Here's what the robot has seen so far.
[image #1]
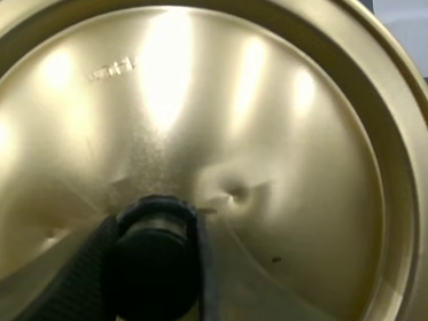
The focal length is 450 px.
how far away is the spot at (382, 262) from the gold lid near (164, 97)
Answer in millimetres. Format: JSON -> {"estimate_mm": 92}
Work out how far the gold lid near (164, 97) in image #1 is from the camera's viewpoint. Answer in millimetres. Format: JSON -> {"estimate_mm": 145}
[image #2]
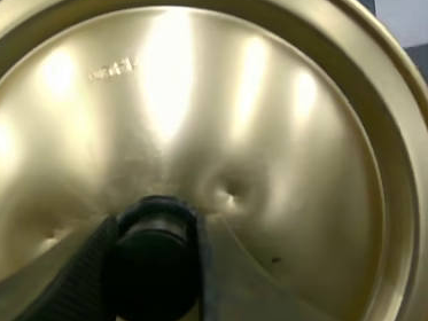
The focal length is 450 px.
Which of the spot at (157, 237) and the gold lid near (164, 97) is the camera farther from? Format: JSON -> {"estimate": "gold lid near (164, 97)"}
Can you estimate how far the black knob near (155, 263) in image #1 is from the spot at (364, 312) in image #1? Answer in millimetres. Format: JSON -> {"estimate_mm": 82}
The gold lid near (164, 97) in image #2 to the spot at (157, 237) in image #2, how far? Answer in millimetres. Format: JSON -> {"estimate_mm": 54}
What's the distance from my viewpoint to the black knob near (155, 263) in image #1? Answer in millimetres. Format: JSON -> {"estimate_mm": 113}
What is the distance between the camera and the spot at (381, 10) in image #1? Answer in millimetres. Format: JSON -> {"estimate_mm": 531}
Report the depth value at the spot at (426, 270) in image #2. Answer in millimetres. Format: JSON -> {"estimate_mm": 149}
